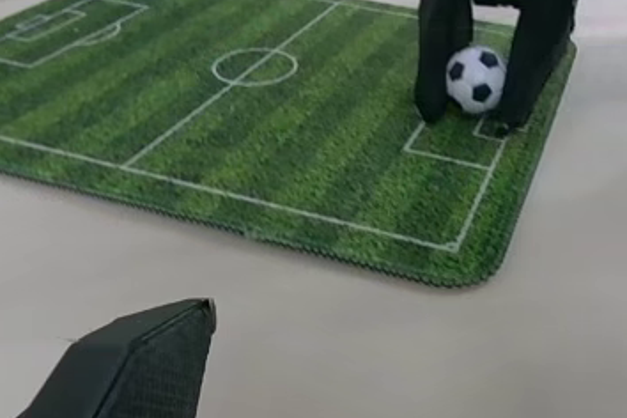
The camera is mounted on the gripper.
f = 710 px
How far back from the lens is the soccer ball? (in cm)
22.3

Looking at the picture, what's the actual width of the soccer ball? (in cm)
1.8

